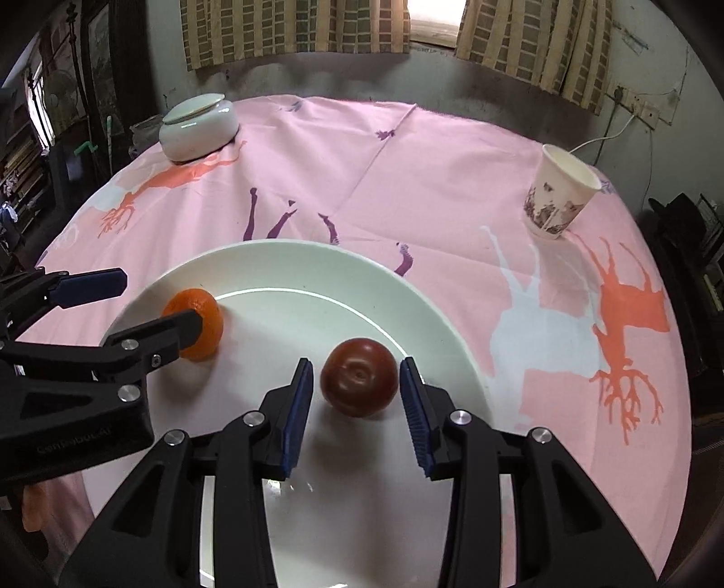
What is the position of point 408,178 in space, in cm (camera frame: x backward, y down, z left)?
(-28.7, -13.0, -5.6)

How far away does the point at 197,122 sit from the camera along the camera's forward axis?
296 mm

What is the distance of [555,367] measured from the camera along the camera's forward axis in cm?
15.9

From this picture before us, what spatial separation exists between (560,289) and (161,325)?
0.280m

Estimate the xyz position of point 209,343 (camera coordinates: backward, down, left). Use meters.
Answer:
(-0.149, 0.029, 0.090)

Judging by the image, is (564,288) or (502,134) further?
(502,134)

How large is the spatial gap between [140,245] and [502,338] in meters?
0.353

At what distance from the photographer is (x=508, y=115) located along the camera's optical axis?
26.69 inches

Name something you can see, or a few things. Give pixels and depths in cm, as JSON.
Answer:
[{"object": "dark red plum", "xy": [360, 383], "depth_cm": 11.2}]

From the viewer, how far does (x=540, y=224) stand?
235 millimetres

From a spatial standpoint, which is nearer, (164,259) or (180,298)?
(180,298)

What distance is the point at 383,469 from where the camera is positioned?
12.7cm

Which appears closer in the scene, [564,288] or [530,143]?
[564,288]

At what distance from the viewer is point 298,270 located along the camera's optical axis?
0.180 meters

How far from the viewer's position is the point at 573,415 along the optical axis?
0.136 meters

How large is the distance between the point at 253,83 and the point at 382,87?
536 mm

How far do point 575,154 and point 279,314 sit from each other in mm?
1034

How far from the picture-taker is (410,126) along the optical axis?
0.365m
